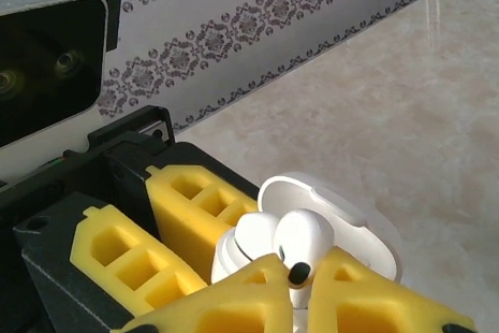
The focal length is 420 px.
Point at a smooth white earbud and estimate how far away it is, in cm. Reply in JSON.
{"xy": [305, 235], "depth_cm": 8.5}
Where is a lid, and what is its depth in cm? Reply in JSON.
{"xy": [293, 190], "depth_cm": 11.8}
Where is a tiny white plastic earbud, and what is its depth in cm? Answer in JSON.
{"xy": [254, 230], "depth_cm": 10.7}
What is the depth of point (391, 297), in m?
0.071
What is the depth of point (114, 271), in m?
0.110
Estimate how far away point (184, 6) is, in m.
0.600
